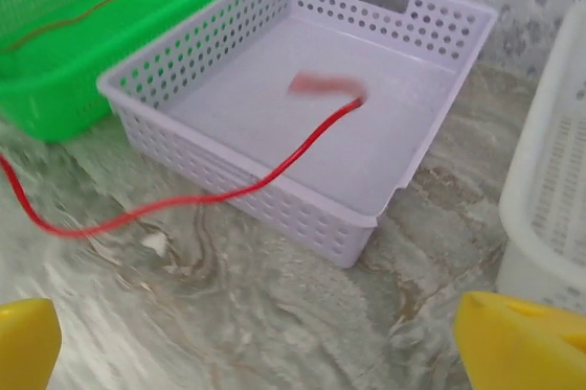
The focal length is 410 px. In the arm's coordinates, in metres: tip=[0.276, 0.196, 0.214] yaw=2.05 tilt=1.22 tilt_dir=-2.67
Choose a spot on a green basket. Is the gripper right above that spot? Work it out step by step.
Green basket: pixel (31, 107)
Where the gripper would land: below the picture
Gap right in the picture ≈ -0.179 m
Gap up in the picture ≈ 0.225 m
Picture right, in the arm's axes = (cos(yaw), sin(yaw)) = (cos(2.05), sin(2.05)) = (-0.461, 0.887)
Picture up, in the arm's axes = (-sin(yaw), cos(yaw)) = (-0.887, -0.461)
Move = gap right × picture right + gap up × picture up = -0.179 × (-0.461, 0.887) + 0.225 × (-0.887, -0.461) = (-0.117, -0.262) m
New position = tip + move = (0.276, 0.196) + (-0.117, -0.262) = (0.159, -0.066) m
Length of the move = √((-0.117)² + (-0.262)²) = 0.287 m
Lined up (within 0.02 m)? 0.287 ≥ 0.02, so no
